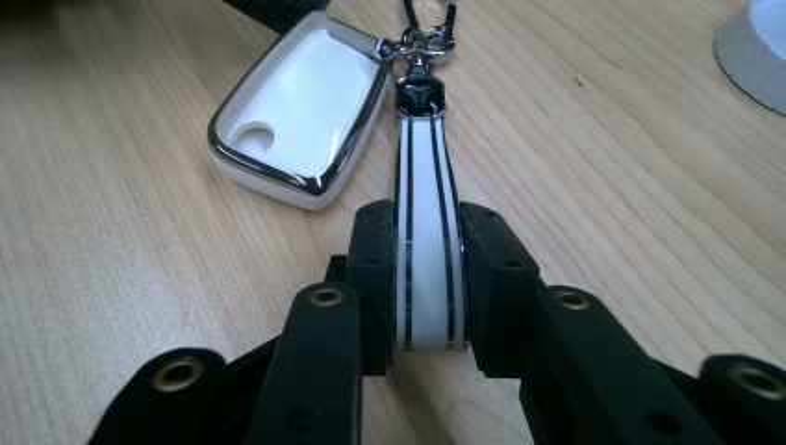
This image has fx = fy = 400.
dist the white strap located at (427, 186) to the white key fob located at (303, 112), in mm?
Approx. 48 millimetres

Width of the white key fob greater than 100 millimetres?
No

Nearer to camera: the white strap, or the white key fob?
The white strap

